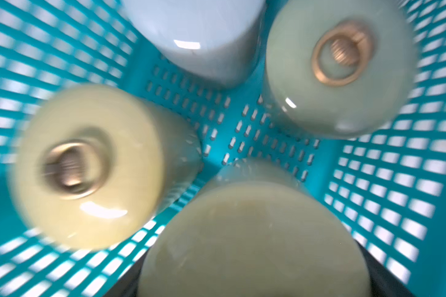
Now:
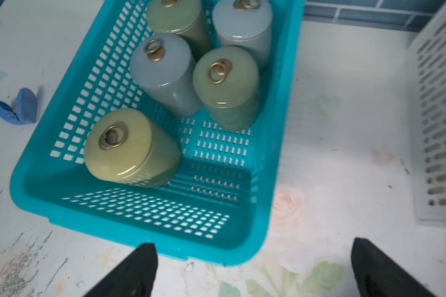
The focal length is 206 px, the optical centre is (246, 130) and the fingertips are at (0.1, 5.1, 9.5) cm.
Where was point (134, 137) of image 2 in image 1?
[127, 176]
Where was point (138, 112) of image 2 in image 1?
[133, 100]
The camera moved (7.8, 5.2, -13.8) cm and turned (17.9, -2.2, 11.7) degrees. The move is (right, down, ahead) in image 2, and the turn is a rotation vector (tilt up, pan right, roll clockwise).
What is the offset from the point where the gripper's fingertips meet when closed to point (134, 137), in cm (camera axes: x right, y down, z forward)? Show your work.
Same point in image 1: (127, 176)
Lens distortion: small
With the camera's turn undone = (127, 176) rotated by (-17.9, 2.2, -11.7) degrees = (141, 276)
Disparity in y = 276 − 137 = 139 px
Pixels from centre = 276 − 130 = 146 px
Depth = (focal length × move down − pixels from centre × move ahead) ÷ disparity = (206 × 5.2 − 146 × (-13.8)) ÷ 139 = (1071.2 − (-2014.8)) ÷ 139 = 3086 ÷ 139 = 22.2 cm
Right of the camera = (x − centre x) × depth ÷ focal length = (134 − 246) × 22.2 ÷ 206 = -12.1 cm
Down from the camera = (y − centre y) × depth ÷ focal length = (137 − 130) × 22.2 ÷ 206 = 0.8 cm
Offset = (right, down, depth) − fingertips = (-12.1, 0.8, 22.2) − (0.1, 5.1, 9.5) = (-12.2, -4.3, 12.7) cm
Between the fingers? no
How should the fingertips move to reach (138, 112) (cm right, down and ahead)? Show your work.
Same point in image 1: (133, 100)
Lens distortion: small
With the camera's turn undone = (133, 100) rotated by (-17.9, 2.2, -11.7) degrees = (144, 187)
Disparity in y = 187 − 112 = 75 px
Pixels from centre = 187 − 130 = 57 px
Depth = (focal length × move down − pixels from centre × move ahead) ÷ disparity = (206 × 5.2 − 57 × (-13.8)) ÷ 75 = (1071.2 − (-786.6)) ÷ 75 = 1857.8 ÷ 75 = 24.8 cm
Right of the camera ≈ -13.1 cm
Down from the camera ≈ -2.0 cm
Offset = (right, down, depth) − fingertips = (-13.1, -2.0, 24.8) − (0.1, 5.1, 9.5) = (-13.2, -7.1, 15.3) cm
Between the fingers? no
